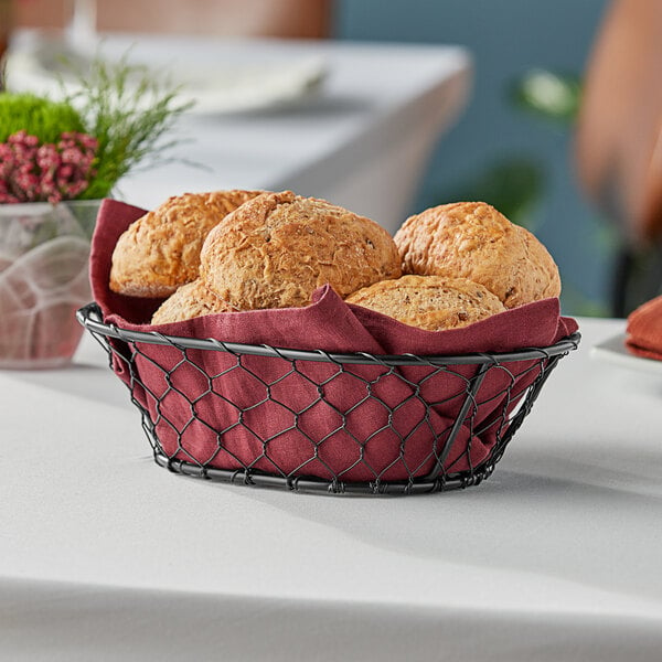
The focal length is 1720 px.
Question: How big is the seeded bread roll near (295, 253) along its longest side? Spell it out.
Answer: Ninety-two millimetres

